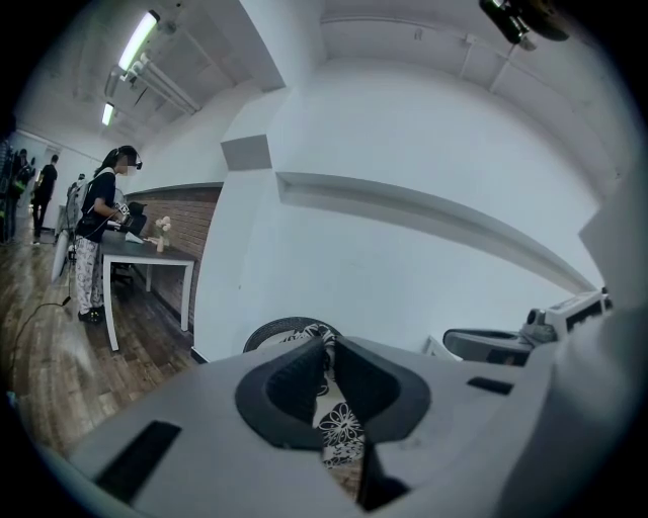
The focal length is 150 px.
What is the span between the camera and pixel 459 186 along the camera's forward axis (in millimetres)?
614

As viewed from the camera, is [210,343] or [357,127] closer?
[357,127]

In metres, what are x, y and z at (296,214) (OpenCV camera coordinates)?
(-0.192, -0.281, 0.954)

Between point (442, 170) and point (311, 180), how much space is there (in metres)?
0.76

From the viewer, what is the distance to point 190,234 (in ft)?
3.97

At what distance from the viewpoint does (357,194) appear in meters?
0.88

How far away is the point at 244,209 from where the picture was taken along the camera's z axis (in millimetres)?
832

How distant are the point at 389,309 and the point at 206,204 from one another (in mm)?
1738

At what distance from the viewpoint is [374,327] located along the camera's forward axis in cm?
80.6

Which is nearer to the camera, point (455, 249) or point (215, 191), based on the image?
point (455, 249)

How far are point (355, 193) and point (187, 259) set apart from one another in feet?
4.83

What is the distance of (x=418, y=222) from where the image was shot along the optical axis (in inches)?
31.36

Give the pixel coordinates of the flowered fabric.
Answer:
(334, 420)

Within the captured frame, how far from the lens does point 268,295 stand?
94.9 cm

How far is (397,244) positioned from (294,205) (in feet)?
2.25

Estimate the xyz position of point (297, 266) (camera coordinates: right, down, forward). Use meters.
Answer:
(-0.176, 0.050, 0.925)

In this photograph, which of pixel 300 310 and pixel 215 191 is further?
pixel 215 191

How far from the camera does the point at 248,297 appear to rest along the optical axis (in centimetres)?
87.4
